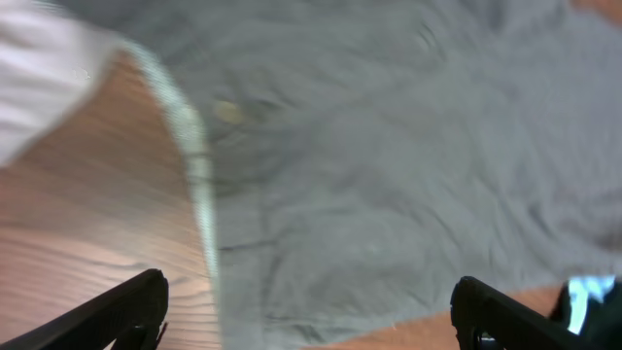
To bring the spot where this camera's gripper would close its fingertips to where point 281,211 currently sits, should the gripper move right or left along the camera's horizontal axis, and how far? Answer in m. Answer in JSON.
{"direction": "left", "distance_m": 0.027}

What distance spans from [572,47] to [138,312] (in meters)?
0.423

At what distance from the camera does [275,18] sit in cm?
24.2

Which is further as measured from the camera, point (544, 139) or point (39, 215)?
point (544, 139)

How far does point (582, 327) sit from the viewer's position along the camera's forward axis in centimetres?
45.1

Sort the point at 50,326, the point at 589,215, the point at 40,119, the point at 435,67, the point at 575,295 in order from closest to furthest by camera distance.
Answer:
the point at 50,326, the point at 40,119, the point at 435,67, the point at 589,215, the point at 575,295

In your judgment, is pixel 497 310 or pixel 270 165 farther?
pixel 270 165

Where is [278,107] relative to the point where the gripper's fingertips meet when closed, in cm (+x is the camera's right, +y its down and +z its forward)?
(-2.7, -9.0, 16.5)

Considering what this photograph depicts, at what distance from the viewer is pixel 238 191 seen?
27.1 cm

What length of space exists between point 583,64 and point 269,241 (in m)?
0.370

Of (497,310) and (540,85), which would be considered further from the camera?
(540,85)

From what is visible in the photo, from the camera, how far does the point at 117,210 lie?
0.250 m

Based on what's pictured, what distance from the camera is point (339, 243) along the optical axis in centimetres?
31.0

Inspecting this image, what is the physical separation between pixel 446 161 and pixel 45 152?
340 millimetres

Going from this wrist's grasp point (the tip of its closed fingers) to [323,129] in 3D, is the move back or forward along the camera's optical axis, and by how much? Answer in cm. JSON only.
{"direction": "forward", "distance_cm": 18.0}

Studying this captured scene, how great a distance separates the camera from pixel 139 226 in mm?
257

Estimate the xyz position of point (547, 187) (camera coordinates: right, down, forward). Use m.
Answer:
(0.272, 0.013, 0.361)

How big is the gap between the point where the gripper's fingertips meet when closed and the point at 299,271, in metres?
0.221

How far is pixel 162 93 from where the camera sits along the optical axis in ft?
0.774

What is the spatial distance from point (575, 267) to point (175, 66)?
0.524m

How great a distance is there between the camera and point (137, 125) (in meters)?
0.237

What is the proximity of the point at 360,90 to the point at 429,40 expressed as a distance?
77mm

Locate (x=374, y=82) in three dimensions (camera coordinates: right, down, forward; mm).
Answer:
(54, -82, 275)

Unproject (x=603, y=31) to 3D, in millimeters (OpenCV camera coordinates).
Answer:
(298, -148, 321)

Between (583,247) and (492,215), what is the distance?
168 millimetres

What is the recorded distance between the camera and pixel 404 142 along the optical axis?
29.8 centimetres

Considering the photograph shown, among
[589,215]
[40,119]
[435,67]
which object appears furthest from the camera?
[589,215]
